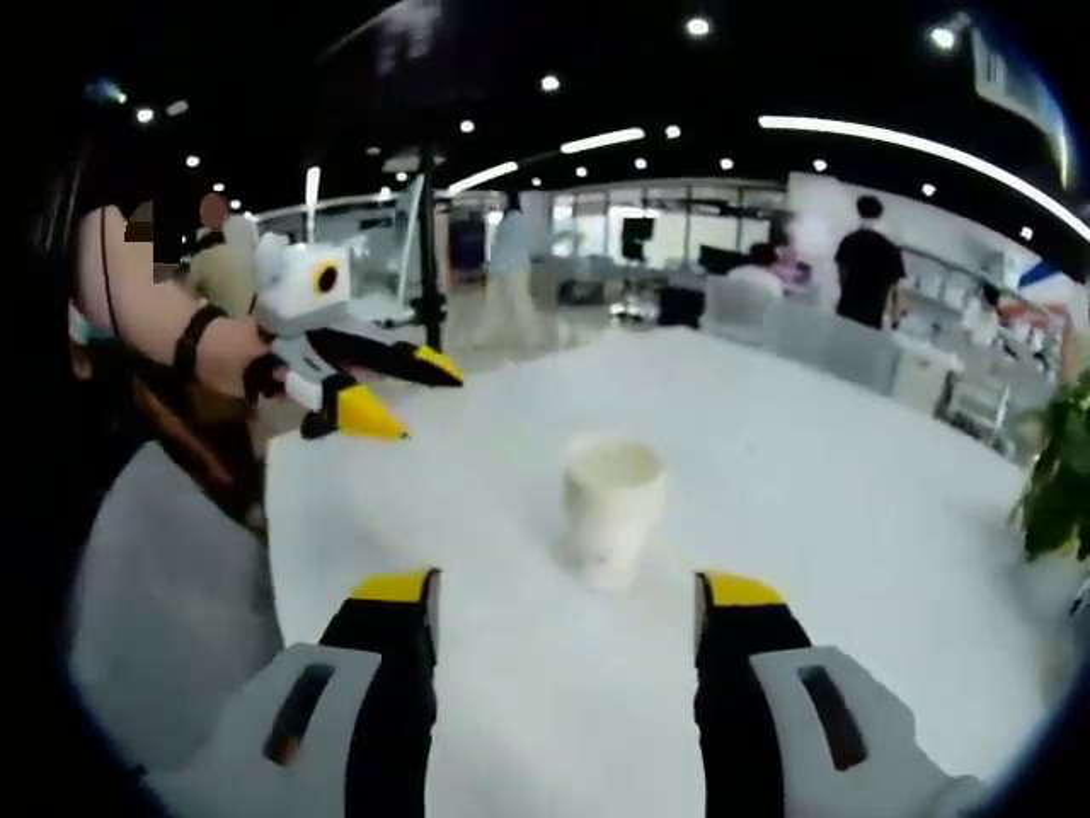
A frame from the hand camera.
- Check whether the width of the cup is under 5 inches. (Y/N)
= Y
